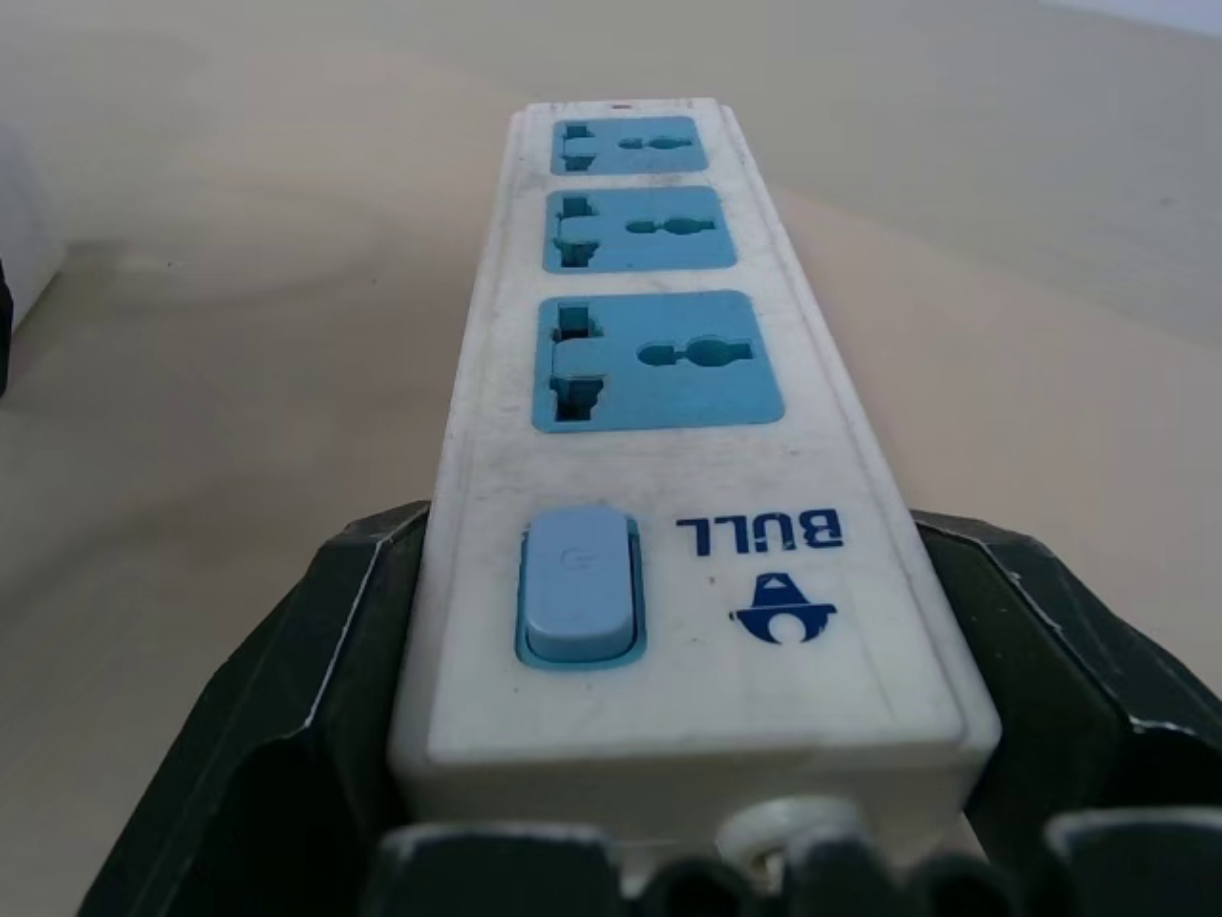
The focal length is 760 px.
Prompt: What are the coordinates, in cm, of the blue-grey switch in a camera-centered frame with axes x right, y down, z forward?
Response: (-0.2, 1.5, 6.8)

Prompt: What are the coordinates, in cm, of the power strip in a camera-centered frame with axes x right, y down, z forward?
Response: (0.8, 1.7, 7.1)

